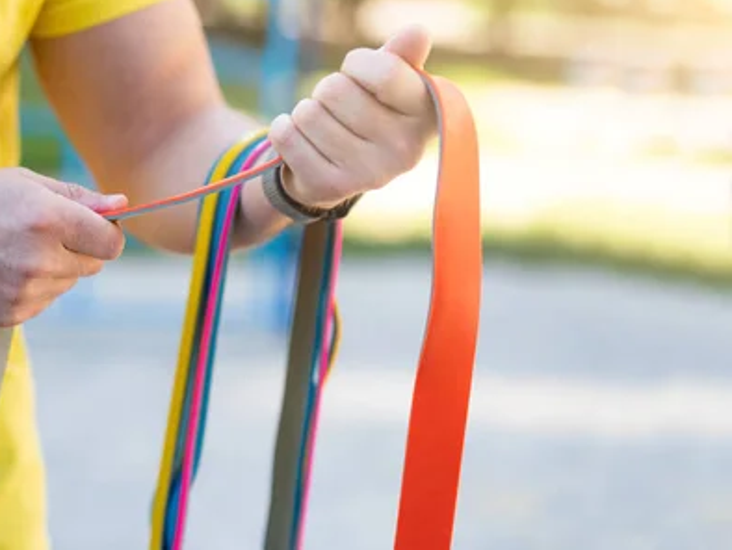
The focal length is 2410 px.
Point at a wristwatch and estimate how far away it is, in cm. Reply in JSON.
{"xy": [298, 207], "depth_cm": 132.4}
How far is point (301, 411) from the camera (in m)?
1.383
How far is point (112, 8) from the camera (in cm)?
142.8
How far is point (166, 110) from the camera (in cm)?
145.8
